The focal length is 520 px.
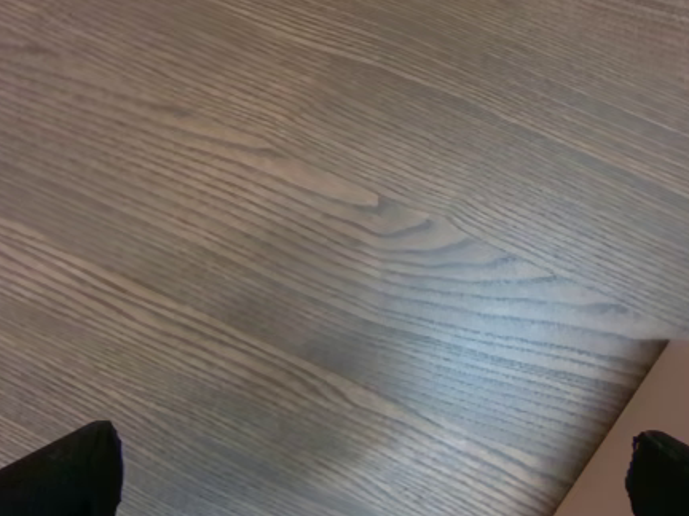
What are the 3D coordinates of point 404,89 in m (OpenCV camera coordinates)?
(0.043, -0.120, 0.370)

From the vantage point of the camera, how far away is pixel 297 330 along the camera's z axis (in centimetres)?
34.8

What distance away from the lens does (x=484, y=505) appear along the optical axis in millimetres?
328

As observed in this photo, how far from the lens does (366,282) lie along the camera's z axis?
0.351m

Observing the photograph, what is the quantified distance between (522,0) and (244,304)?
299 mm

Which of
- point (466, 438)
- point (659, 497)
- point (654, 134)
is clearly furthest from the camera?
point (654, 134)

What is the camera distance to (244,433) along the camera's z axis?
0.339 metres

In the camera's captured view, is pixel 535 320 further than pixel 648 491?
Yes

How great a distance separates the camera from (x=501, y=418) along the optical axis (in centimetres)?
33.5

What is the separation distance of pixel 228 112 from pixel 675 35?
33.4 cm

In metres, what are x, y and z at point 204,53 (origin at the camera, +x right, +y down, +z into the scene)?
(-0.099, -0.146, 0.378)

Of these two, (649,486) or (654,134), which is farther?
(654,134)

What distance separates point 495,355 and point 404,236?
0.101 meters

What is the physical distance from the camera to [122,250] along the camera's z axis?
1.178 feet

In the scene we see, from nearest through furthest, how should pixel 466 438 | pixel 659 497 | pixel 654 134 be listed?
pixel 659 497, pixel 466 438, pixel 654 134

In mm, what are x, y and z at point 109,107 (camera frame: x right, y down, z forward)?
(-164, -105, 374)

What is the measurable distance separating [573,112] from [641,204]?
0.082 m

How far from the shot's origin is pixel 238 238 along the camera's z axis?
35.8 cm

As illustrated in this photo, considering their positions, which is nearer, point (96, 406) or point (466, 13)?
point (96, 406)

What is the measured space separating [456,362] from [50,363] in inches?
10.52

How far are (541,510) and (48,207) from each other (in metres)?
0.386

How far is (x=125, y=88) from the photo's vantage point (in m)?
0.376

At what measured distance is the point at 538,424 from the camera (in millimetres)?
334
